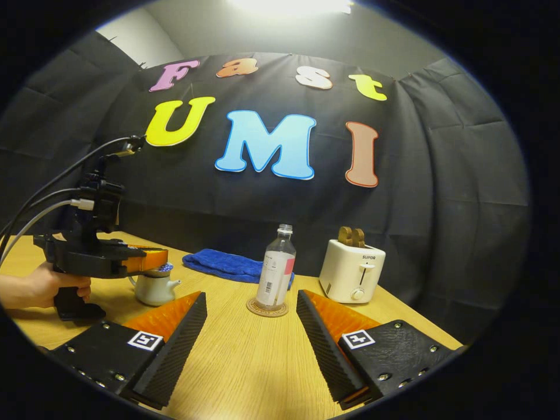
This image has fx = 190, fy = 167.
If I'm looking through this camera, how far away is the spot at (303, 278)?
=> 58.4 cm
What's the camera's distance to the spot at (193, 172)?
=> 61.9 cm
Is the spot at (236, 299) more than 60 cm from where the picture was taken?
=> nope
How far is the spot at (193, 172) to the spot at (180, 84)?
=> 67.6 cm
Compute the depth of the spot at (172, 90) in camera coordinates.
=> 66.9 cm
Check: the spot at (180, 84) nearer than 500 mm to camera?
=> nope
